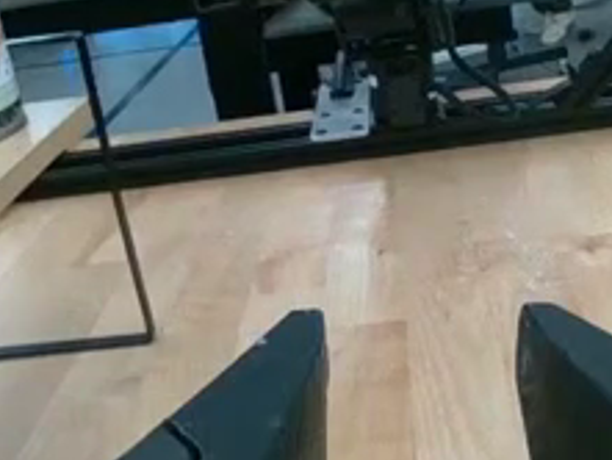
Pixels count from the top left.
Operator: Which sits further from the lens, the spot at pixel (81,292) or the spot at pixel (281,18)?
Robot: spot at pixel (281,18)
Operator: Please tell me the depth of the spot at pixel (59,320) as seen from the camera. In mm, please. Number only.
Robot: 569
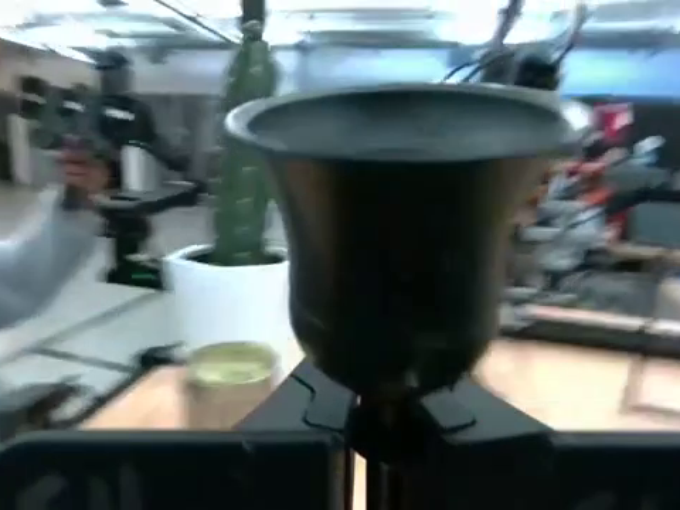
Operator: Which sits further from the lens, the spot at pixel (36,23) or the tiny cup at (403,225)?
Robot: spot at pixel (36,23)
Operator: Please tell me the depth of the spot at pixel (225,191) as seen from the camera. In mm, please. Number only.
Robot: 467
